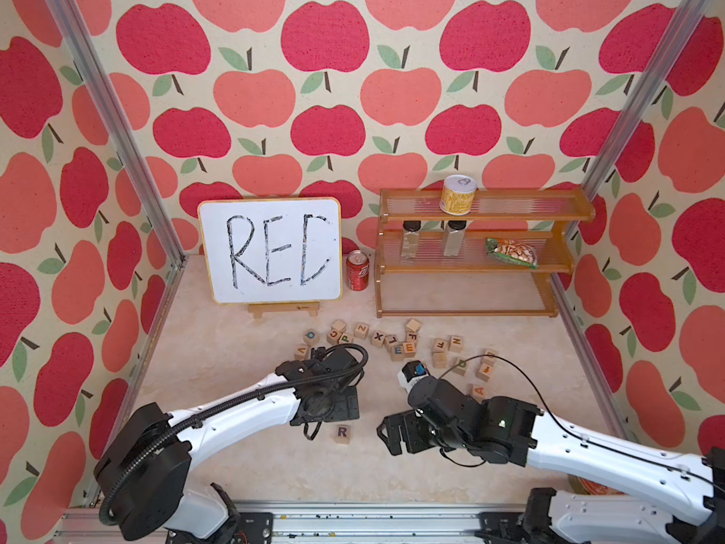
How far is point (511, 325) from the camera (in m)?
1.066
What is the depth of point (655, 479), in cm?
43.5
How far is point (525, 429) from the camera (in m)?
0.511
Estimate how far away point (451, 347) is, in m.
1.000
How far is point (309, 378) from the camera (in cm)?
60.7
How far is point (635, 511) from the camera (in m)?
0.528
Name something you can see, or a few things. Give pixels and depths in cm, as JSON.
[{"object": "wooden two-tier shelf", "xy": [502, 258], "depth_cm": 96.5}, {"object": "red soda can", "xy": [357, 264], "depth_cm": 106.9}, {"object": "whiteboard with RED writing", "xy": [262, 250], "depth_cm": 99.2}, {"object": "yellow tin can", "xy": [456, 200], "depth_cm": 88.3}, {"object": "green snack packet", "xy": [521, 253], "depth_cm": 95.2}]
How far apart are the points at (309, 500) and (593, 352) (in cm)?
84.1
